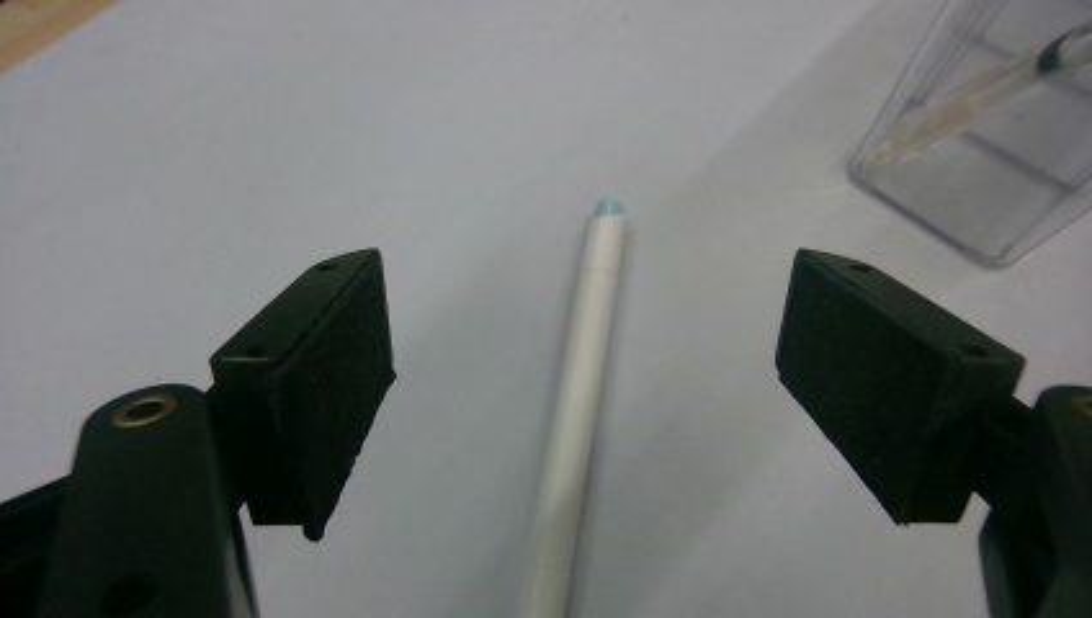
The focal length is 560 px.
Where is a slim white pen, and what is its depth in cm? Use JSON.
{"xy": [555, 531], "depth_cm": 16.1}
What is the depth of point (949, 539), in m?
0.150
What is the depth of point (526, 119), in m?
0.226
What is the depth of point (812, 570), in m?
0.151
